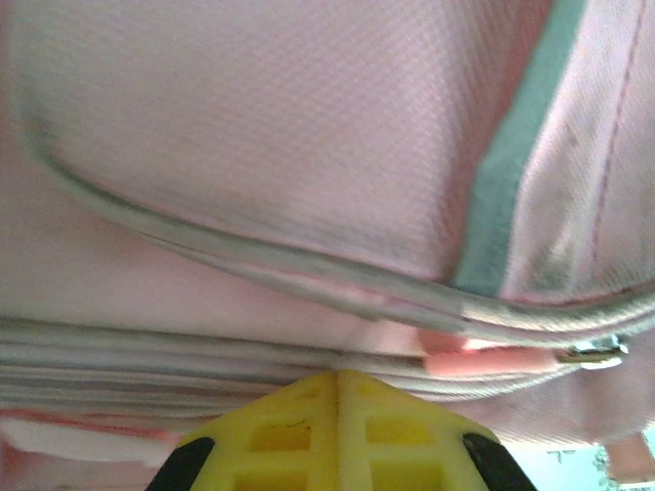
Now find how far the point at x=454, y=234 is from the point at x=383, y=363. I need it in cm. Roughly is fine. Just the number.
4
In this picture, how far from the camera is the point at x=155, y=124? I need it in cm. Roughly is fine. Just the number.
7
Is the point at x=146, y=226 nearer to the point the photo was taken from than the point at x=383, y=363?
yes
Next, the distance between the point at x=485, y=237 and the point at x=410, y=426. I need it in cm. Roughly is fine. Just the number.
4
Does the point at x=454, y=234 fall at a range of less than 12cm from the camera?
yes
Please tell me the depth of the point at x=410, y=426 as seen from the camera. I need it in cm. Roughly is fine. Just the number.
7
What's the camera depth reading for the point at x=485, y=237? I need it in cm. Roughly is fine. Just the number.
8
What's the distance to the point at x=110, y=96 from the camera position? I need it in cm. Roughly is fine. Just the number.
7
